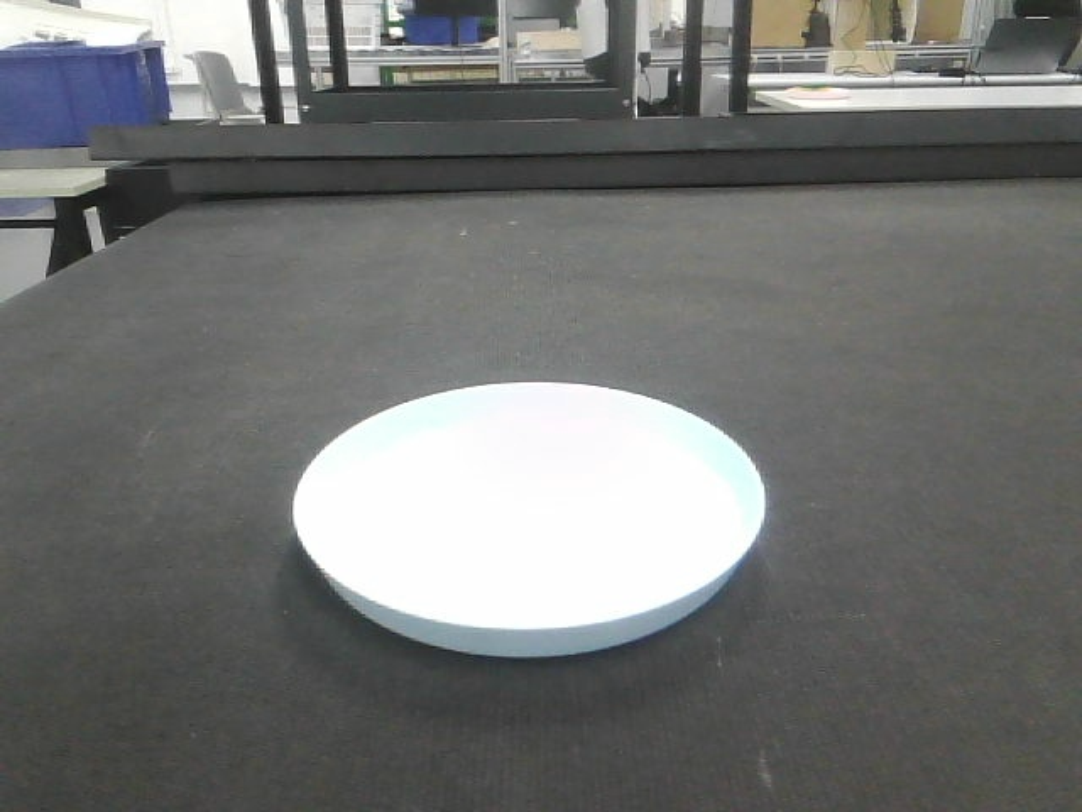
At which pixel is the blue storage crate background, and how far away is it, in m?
(53, 93), 1.526 m
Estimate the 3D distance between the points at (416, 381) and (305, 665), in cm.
23.5
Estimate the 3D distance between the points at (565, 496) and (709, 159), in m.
0.743
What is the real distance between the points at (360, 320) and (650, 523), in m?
0.322
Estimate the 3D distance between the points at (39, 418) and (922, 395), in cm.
48.2
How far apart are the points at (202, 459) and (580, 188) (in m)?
0.697
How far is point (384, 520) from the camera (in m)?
0.340
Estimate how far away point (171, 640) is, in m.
0.280
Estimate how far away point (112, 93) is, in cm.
156.6
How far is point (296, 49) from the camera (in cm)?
170.3
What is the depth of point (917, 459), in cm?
38.9
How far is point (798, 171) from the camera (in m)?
1.008
